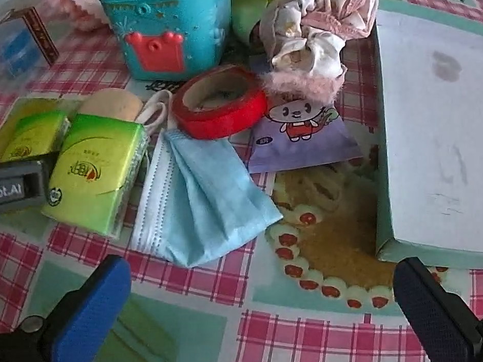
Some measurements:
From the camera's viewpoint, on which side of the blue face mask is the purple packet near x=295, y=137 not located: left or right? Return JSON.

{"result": "left"}

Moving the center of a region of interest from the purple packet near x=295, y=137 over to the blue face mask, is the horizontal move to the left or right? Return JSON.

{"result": "left"}

